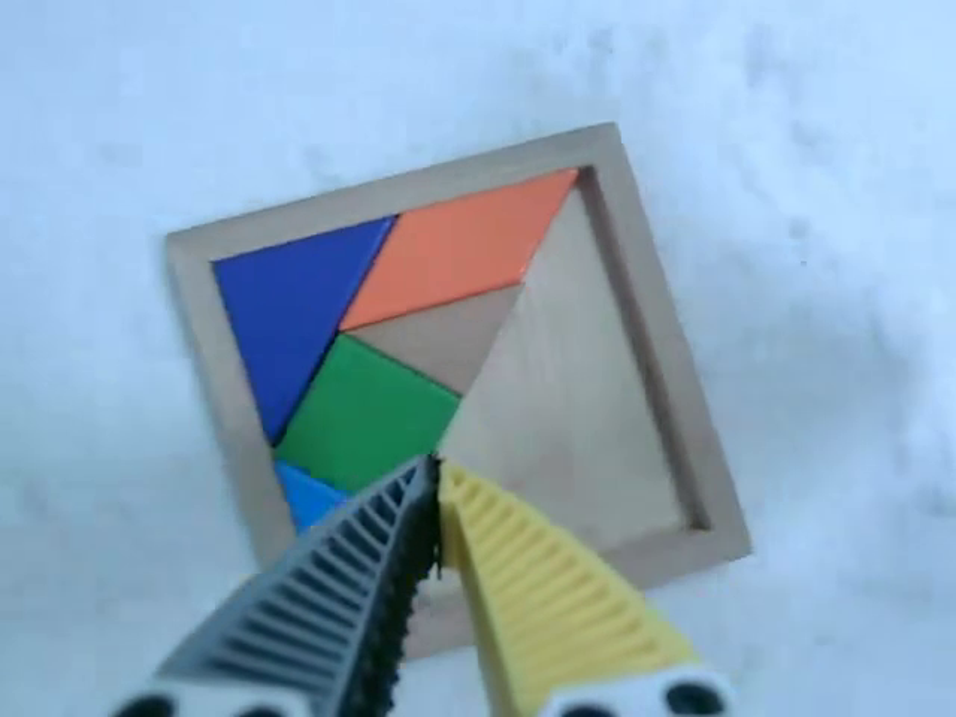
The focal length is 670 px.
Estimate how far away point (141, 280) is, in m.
0.177
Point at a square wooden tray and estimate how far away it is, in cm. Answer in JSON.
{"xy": [659, 347], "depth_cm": 18.4}
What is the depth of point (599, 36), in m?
0.188
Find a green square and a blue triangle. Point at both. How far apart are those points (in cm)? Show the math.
Green square: at (369, 423), depth ~ 17.2 cm
Blue triangle: at (287, 305), depth ~ 17.1 cm
Gap across the image ~ 3.6 cm
Depth gap = 17.2 - 17.1 = 0.1 cm
Straight-line distance = sqrt(gap across the image**2 + depth gap**2) = sqrt(3.6**2 + 0.1**2) = 3.6 cm
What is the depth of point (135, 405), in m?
0.177
